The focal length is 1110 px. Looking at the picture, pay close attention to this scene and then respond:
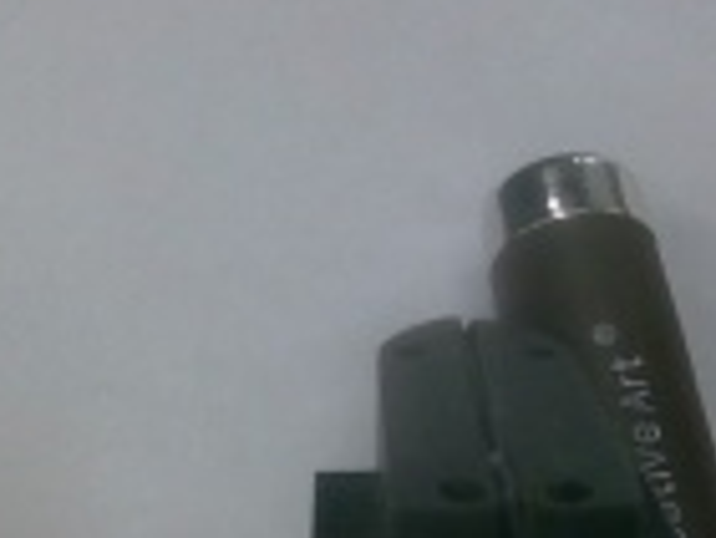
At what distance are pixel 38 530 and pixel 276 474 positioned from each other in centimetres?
2.9

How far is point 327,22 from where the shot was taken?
166mm

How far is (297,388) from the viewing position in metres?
0.13

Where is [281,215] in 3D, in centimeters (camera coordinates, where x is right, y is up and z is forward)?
(-1.0, 0.7, 14.6)

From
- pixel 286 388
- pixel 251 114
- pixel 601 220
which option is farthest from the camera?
pixel 251 114

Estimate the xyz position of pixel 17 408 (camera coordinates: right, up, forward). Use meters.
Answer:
(-0.042, -0.017, 0.136)

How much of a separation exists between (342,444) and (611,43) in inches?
2.70

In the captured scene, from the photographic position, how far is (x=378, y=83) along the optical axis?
0.516 feet

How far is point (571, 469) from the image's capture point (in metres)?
0.07

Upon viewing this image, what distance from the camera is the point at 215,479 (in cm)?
12.6

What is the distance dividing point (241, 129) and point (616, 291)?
0.08 m

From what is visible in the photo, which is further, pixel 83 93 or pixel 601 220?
pixel 83 93

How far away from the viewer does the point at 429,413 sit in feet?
0.28

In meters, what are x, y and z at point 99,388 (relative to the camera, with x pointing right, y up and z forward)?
(-0.032, -0.015, 0.136)

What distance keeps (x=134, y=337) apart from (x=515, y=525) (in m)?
0.08

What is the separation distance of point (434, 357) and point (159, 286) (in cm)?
6.0

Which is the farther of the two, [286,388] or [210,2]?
[210,2]

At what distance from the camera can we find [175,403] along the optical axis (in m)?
0.13

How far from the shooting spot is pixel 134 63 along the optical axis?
169 mm

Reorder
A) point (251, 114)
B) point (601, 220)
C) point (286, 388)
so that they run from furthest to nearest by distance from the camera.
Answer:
point (251, 114) > point (286, 388) > point (601, 220)

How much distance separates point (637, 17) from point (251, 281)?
6.5cm

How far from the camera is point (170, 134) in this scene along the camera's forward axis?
6.25 inches
